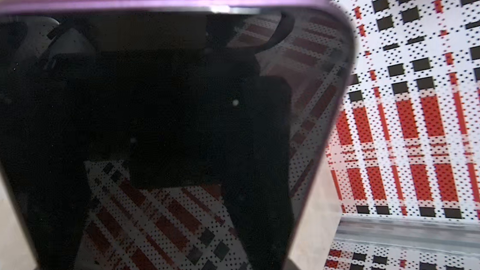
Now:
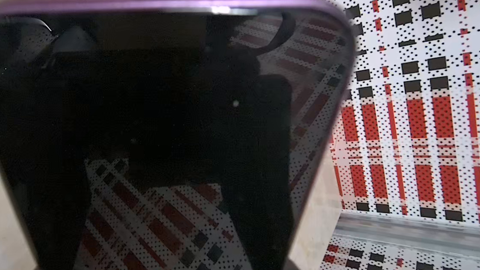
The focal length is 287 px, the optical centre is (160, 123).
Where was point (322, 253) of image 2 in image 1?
[324, 258]
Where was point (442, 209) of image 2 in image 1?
[440, 207]
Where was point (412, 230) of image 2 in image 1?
[413, 230]
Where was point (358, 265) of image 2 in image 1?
[361, 269]
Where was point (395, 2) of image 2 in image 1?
[376, 9]
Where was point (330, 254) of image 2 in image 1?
[333, 259]
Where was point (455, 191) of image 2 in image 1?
[451, 189]
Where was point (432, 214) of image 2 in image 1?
[432, 213]
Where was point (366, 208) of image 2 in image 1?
[366, 210]
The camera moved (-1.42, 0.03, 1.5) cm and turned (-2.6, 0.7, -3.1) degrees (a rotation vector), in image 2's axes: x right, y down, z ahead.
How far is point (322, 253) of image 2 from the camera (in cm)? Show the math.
In image 1: (324, 258)
Lens distortion: small, but non-square pixels can throw off triangulation
Depth by eye ≈ 51.1 cm
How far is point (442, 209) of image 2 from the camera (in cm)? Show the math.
In image 1: (440, 207)
Lens distortion: small, but non-square pixels can throw off triangulation
Depth by eye ≈ 51.5 cm
